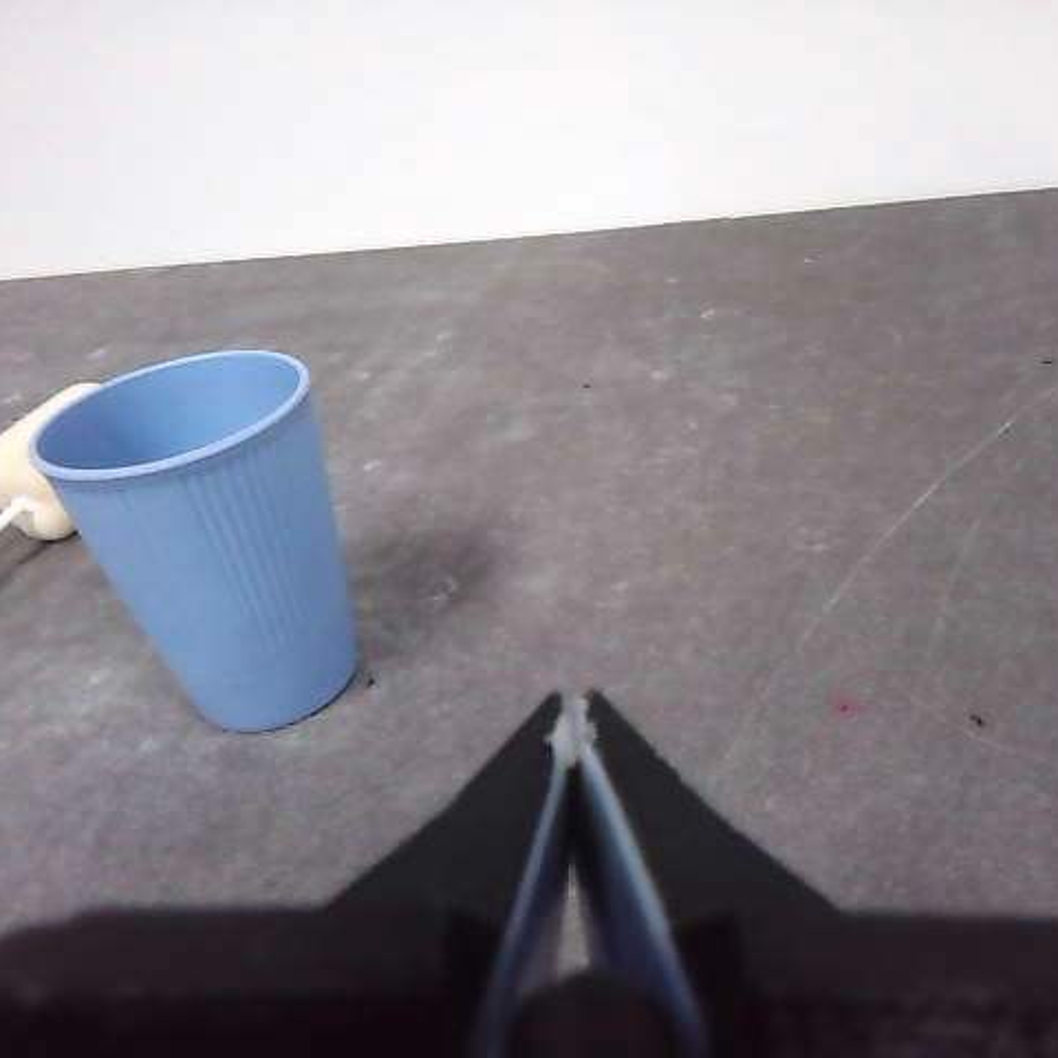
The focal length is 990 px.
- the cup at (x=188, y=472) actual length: 0.116 metres.
